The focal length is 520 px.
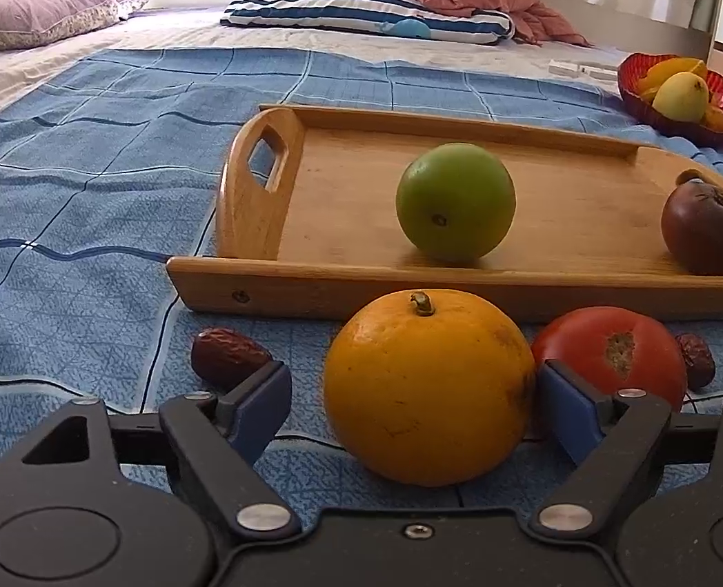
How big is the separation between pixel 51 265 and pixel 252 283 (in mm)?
125

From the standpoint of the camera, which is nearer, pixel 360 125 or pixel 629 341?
pixel 629 341

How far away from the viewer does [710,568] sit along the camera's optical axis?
0.145 ft

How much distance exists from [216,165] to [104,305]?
166mm

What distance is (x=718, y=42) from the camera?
132.9 centimetres

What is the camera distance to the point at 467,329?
135mm

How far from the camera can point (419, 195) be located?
228 millimetres

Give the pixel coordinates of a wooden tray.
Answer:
[490, 292]

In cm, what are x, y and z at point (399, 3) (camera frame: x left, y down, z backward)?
(-7.5, -67.4, -106.6)

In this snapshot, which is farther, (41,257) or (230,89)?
(230,89)

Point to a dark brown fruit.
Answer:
(708,227)

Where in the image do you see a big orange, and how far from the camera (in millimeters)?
[428,385], 127 millimeters

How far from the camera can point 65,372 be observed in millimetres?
175

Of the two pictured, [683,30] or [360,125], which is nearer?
[360,125]

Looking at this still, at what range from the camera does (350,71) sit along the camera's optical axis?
617 millimetres

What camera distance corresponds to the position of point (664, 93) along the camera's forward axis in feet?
1.87

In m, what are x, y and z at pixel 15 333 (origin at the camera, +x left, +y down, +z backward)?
(0.153, 0.021, -0.189)

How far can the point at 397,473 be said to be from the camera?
13.4 cm

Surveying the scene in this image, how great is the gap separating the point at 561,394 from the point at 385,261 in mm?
145

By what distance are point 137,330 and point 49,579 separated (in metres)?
0.16
